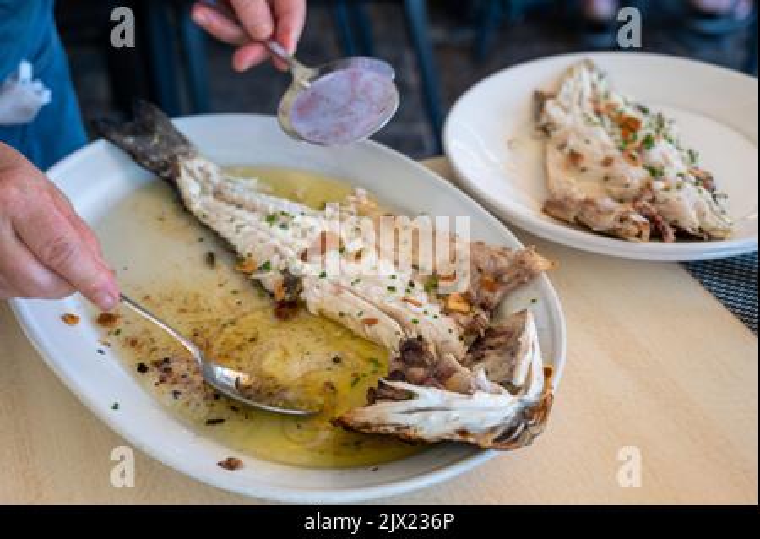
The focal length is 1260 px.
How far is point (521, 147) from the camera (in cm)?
103.1
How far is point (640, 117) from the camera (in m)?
1.047
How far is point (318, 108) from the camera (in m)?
0.937
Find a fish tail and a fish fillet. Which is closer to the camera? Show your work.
Fish tail: at (149, 139), depth ≈ 98.2 cm
Fish fillet: at (382, 303), depth ≈ 86.2 cm
Depths: 86.2 < 98.2
Answer: fish fillet
